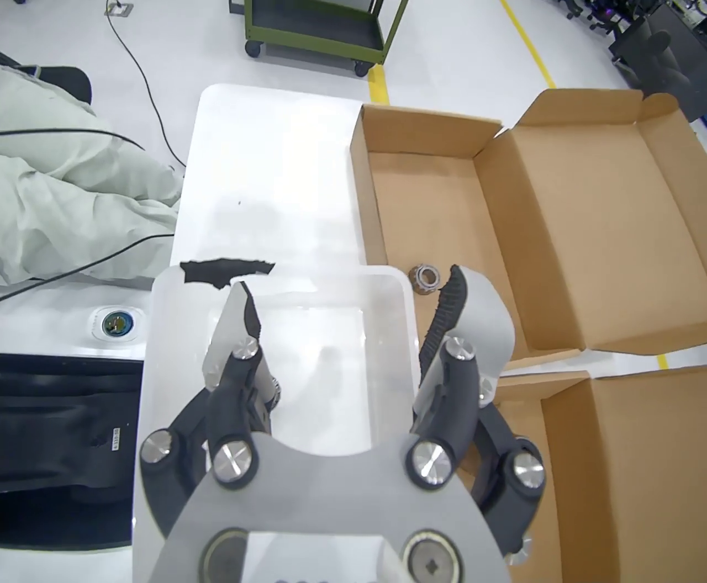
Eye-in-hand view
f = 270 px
What's the range from the camera to the spot at column 453, row 252, in inches?

13.7

What's the range from the camera to the bearing at pixel column 424, row 277, in inches?

12.8

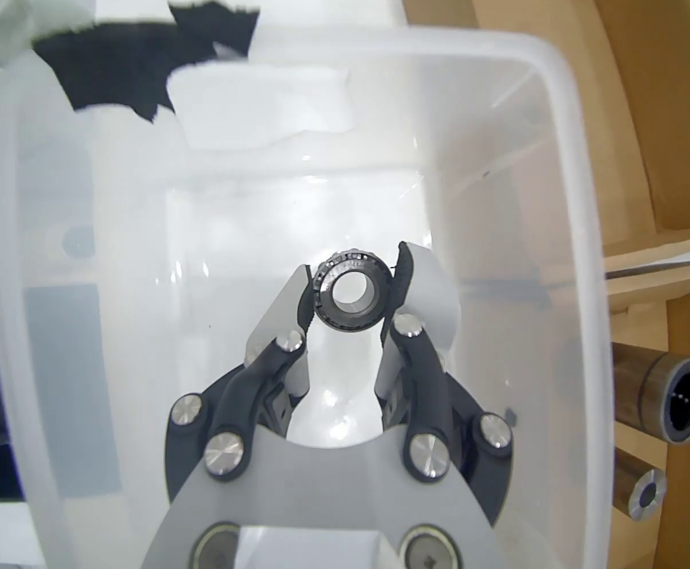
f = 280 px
What's the range from the camera to the spot at column 191, row 371, in inches?

6.5

What's the range from the camera to the spot at column 260, row 227, in inches?

6.7

